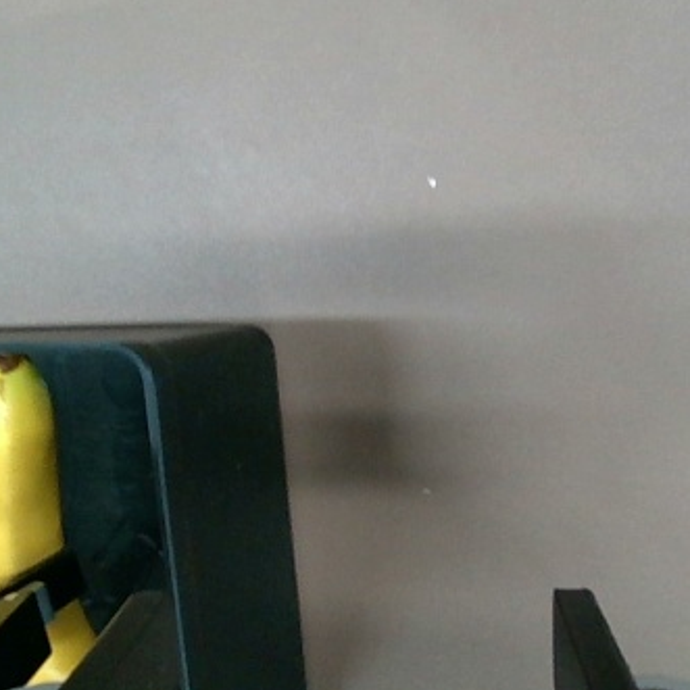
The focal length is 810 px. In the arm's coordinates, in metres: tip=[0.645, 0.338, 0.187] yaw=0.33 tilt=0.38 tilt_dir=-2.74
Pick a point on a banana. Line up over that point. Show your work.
Banana: pixel (5, 451)
Spot straight below the gripper: (550, 406)
Error right in the image ≈ -0.210 m
Error up in the image ≈ -0.016 m
Image right, in the arm's axes = (cos(yaw), sin(yaw)) = (cos(0.33), sin(0.33)) = (0.946, 0.324)
Image up, in the arm's axes = (-sin(yaw), cos(yaw)) = (-0.324, 0.946)
Move = error right × image right + error up × image up = -0.210 × (0.946, 0.324) + (-0.016) × (-0.324, 0.946) = (-0.193, -0.083) m
Target = tip + move = (0.645, 0.338) + (-0.193, -0.083) = (0.452, 0.255) m
Distance to move = √((-0.193)² + (-0.083)²) = 0.210 m
Lined up before the move (within 0.02 m)? 0.210 ≥ 0.02, so no
